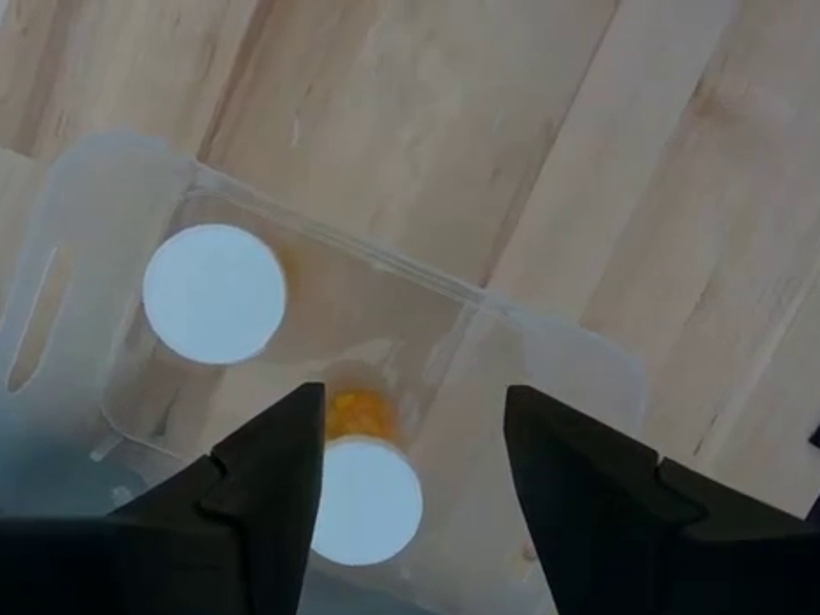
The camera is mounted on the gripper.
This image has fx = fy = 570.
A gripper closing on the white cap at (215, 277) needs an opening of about five centimetres.
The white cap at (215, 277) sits eighteen centimetres from the camera.
